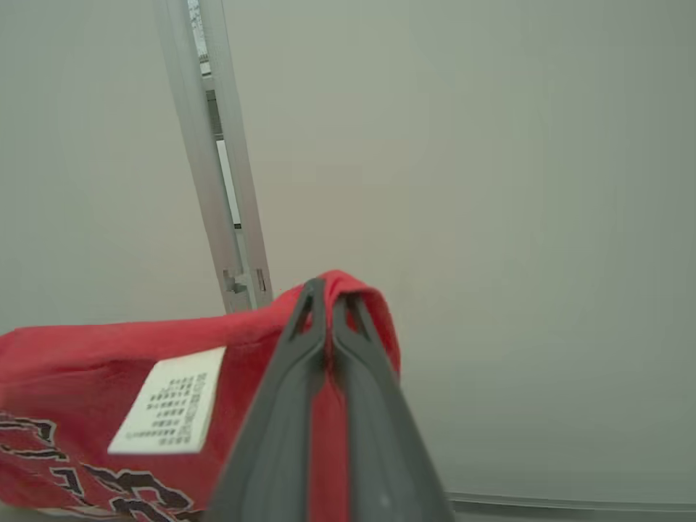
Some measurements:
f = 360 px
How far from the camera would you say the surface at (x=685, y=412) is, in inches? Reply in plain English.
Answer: The z-distance from the camera to the surface at (x=685, y=412) is 19.7 in.
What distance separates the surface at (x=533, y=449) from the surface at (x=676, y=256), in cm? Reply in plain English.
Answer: Measured in 3D, the distance from the surface at (x=533, y=449) to the surface at (x=676, y=256) is 31.7 cm.
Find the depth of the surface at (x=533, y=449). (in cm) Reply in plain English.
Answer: Seen from the camera, the surface at (x=533, y=449) lies at a depth of 53.9 cm.
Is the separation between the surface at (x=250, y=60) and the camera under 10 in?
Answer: Nope.
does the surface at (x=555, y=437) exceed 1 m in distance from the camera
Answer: Nope.
